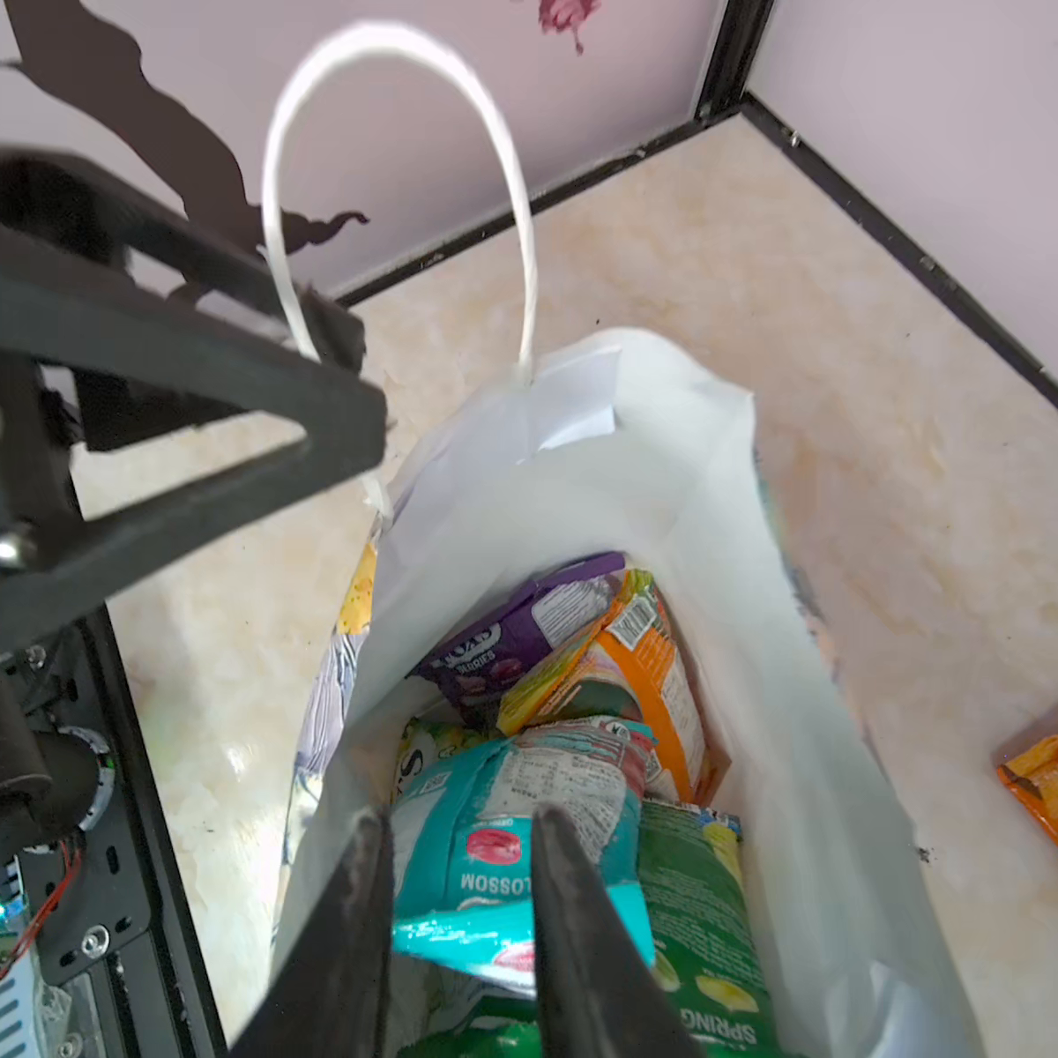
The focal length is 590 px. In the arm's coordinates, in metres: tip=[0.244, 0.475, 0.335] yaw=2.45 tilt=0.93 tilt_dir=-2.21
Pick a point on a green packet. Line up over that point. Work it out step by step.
Green packet: pixel (707, 972)
Where the gripper would land: (473, 827)
Gap right in the picture ≈ 0.076 m
Gap up in the picture ≈ -0.041 m
Picture right, in the arm's axes = (cos(yaw), sin(yaw)) = (cos(2.45), sin(2.45)) = (-0.770, 0.638)
Picture up, in the arm's axes = (-sin(yaw), cos(yaw)) = (-0.638, -0.770)
Move = gap right * picture right + gap up * picture up = 0.076 * (-0.770, 0.638) + (-0.041) * (-0.638, -0.770) = (-0.032, 0.080) m
New position = tip + move = (0.244, 0.475) + (-0.032, 0.080) = (0.212, 0.555) m
Distance to move = sqrt((-0.032)^2 + 0.080^2) = 0.086 m
Lined up to begin with (within 0.02 m)? 0.086 >= 0.02, so no
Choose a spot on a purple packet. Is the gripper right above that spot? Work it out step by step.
Purple packet: pixel (484, 659)
Where the gripper would land: (473, 827)
Gap right in the picture ≈ 0.004 m
Gap up in the picture ≈ 0.075 m
Picture right, in the arm's axes = (cos(yaw), sin(yaw)) = (cos(2.45), sin(2.45)) = (-0.770, 0.638)
Picture up, in the arm's axes = (-sin(yaw), cos(yaw)) = (-0.638, -0.770)
Move = gap right * picture right + gap up * picture up = 0.004 * (-0.770, 0.638) + 0.075 * (-0.638, -0.770) = (-0.051, -0.055) m
New position = tip + move = (0.244, 0.475) + (-0.051, -0.055) = (0.193, 0.420) m
Distance to move = sqrt((-0.051)^2 + (-0.055)^2) = 0.075 m
Lined up (within 0.02 m)? 0.075 >= 0.02, so no
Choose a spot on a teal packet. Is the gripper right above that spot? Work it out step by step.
Teal packet: pixel (572, 765)
Where the gripper would land: (473, 827)
Gap right in the picture ≈ 0.039 m
Gap up in the picture ≈ 0.020 m
Picture right, in the arm's axes = (cos(yaw), sin(yaw)) = (cos(2.45), sin(2.45)) = (-0.770, 0.638)
Picture up, in the arm's axes = (-sin(yaw), cos(yaw)) = (-0.638, -0.770)
Move = gap right * picture right + gap up * picture up = 0.039 * (-0.770, 0.638) + 0.020 * (-0.638, -0.770) = (-0.043, 0.009) m
New position = tip + move = (0.244, 0.475) + (-0.043, 0.009) = (0.201, 0.484) m
Distance to move = sqrt((-0.043)^2 + 0.009^2) = 0.044 m
Lined up (within 0.02 m)? 0.044 >= 0.02, so no
